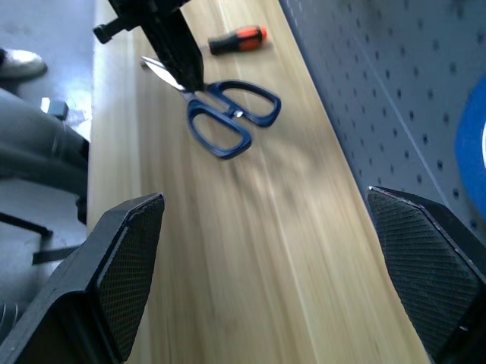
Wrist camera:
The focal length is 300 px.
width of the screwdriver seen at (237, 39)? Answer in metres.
Looks like 0.032 metres.

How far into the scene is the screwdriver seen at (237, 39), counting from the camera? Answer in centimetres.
I'd say 41.5 centimetres.

